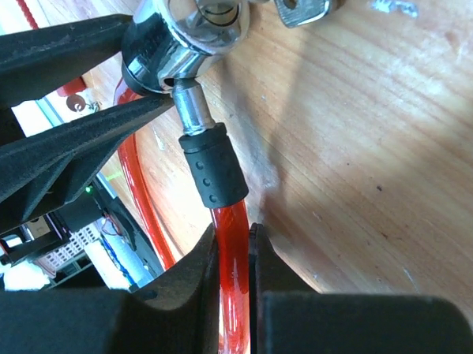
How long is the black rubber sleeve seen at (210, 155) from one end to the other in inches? Approx. 1.0 inches
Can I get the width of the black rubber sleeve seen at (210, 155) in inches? Approx. 0.6 inches
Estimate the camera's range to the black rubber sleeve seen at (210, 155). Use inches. Approx. 4.3 inches
